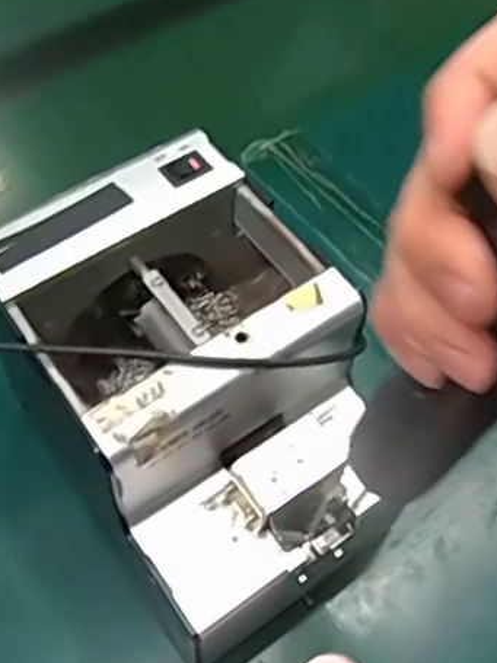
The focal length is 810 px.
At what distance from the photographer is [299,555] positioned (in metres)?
0.35

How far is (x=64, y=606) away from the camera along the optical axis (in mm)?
412

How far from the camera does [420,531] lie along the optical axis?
16.86 inches

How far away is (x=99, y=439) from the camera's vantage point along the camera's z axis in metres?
0.29

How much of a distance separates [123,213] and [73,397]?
0.293 feet

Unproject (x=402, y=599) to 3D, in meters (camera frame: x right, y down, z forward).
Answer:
(0.078, 0.136, 0.417)

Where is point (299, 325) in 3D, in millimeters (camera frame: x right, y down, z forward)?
(20, -2, 322)

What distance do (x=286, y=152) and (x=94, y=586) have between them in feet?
1.06

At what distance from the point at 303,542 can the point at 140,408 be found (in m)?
0.10

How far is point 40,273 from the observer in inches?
13.20

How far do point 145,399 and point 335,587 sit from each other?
0.568 ft

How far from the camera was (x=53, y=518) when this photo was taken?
0.44 meters

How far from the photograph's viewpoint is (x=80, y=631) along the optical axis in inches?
15.96

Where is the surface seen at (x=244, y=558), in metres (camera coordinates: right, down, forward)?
(-0.002, 0.095, 0.343)

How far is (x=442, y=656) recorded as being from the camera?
409mm

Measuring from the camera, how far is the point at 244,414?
0.37 meters

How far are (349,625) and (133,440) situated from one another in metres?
0.18
